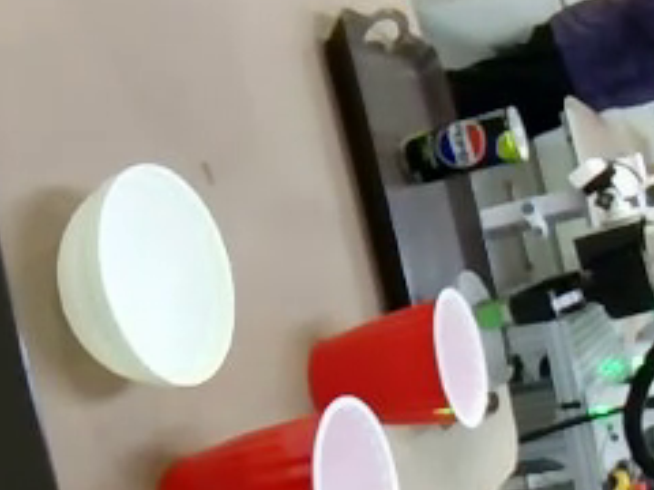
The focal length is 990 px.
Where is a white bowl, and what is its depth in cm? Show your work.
Location: (143, 265)
Edge pixels: (145, 164), (145, 382)
Size in pixels = 382 - 164 = 218 px
Physical size ~ 10.8 cm
Depth = focal length * physical size / size in pixels = 990 * 10.8 / 218 = 49.0 cm
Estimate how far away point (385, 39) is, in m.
0.98
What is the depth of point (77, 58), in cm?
52.3
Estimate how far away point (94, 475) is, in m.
0.48
